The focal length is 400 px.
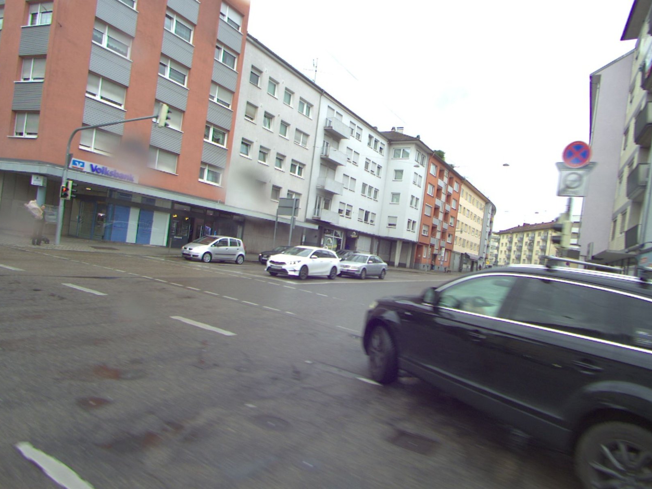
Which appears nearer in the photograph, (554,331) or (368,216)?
(554,331)

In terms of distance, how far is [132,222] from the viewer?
2533cm

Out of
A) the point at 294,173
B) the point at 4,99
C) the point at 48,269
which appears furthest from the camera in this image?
the point at 294,173

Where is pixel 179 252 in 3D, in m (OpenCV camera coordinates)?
(-9.19, 0.48, 25.45)

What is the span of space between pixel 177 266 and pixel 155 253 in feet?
23.5

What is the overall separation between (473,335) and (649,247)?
1865 cm

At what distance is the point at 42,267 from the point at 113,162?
13789mm

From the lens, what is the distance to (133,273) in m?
12.8

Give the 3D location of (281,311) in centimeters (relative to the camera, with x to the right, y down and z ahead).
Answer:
(-102, 149, 925)

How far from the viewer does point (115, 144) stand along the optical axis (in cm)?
2374

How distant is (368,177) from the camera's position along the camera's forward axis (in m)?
49.4

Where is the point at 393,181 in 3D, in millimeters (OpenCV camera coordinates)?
(8849, -7957, 52760)

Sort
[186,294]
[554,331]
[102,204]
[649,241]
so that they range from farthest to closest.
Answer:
[102,204]
[649,241]
[186,294]
[554,331]

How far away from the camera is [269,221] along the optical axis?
35.4 m

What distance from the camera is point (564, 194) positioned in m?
9.07

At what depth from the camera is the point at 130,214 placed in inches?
991

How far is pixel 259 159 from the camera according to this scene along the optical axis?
3396cm

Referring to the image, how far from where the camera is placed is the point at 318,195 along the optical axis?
41.5 meters

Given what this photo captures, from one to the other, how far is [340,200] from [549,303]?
4138 cm

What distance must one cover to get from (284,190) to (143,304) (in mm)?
29137

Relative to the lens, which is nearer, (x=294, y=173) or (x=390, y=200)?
(x=294, y=173)

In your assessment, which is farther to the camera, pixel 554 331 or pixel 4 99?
pixel 4 99

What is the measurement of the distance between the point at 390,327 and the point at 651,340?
3.17 metres
